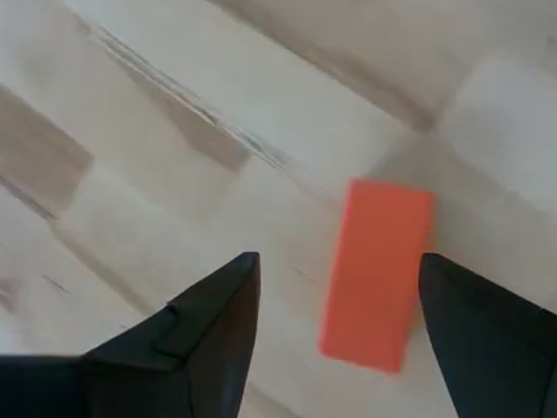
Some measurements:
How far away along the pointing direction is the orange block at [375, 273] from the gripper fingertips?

2.7 centimeters

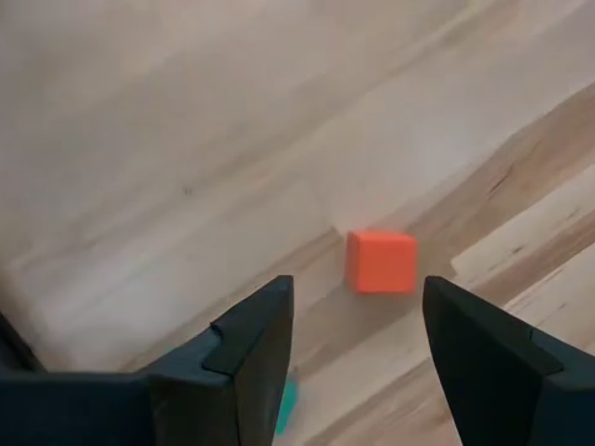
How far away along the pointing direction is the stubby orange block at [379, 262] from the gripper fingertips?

8.5 centimeters

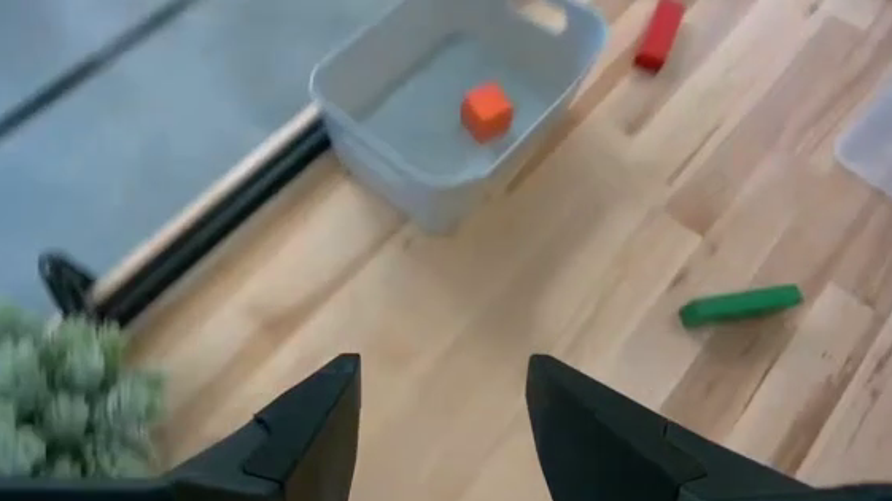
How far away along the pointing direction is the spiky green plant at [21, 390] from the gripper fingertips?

9.6 centimeters

